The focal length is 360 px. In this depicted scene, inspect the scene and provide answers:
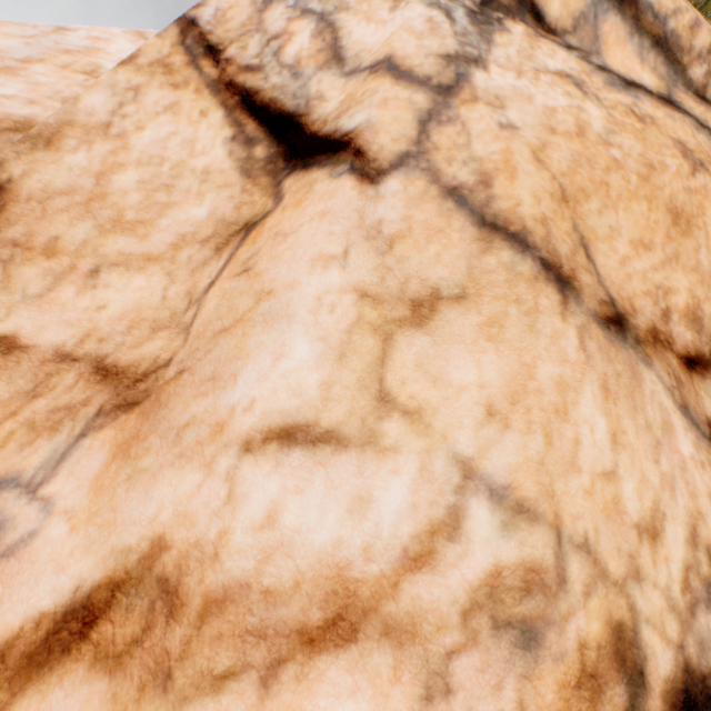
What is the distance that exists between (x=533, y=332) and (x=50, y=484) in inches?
125

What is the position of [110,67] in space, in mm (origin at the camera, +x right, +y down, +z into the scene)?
(-2880, -3389, 4180)

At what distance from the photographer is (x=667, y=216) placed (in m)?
3.51

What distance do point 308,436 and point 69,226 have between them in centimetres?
283

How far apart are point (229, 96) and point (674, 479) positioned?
16.5ft

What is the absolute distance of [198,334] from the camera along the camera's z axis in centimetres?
264

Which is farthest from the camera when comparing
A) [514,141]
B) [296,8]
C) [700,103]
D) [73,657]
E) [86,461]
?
[700,103]

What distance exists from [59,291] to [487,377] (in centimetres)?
333

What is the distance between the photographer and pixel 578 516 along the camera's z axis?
1.97 m

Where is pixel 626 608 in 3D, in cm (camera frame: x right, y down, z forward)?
(145, 135, 190)

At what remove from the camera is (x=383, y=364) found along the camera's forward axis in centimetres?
213

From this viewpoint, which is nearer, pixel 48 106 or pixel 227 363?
pixel 227 363

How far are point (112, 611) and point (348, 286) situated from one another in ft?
6.96

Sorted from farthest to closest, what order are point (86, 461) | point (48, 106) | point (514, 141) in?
point (48, 106)
point (514, 141)
point (86, 461)

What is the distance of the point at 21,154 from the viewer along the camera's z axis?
308 centimetres

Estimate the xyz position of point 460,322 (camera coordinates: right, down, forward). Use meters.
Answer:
(0.68, -0.21, 2.29)

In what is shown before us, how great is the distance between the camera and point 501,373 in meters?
2.18

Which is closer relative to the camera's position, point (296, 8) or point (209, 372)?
point (209, 372)

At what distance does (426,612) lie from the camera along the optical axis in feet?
5.46

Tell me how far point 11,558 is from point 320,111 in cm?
409

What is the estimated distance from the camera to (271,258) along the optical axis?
104 inches

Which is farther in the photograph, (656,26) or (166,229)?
(656,26)

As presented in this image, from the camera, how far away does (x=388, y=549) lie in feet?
5.74
